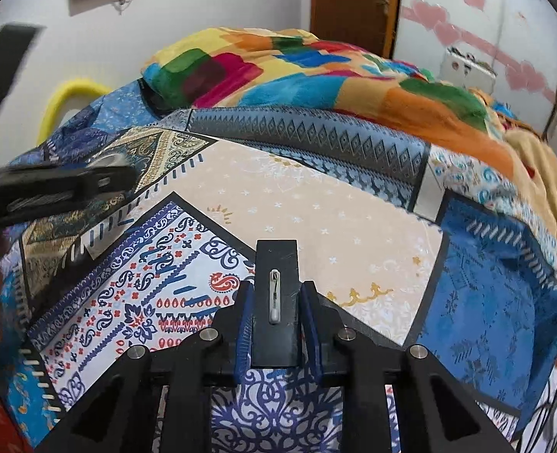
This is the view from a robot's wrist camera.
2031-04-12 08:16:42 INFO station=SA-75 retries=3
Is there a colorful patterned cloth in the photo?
Yes, a colorful patterned cloth covers the surface.

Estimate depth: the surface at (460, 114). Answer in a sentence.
The surface at (460, 114) sits 21 centimeters from the camera.

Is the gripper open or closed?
The gripper looks nearly closed, with its fingers on either side of a small black object.

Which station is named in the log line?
SA-75

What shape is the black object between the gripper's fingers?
It is rectangular.

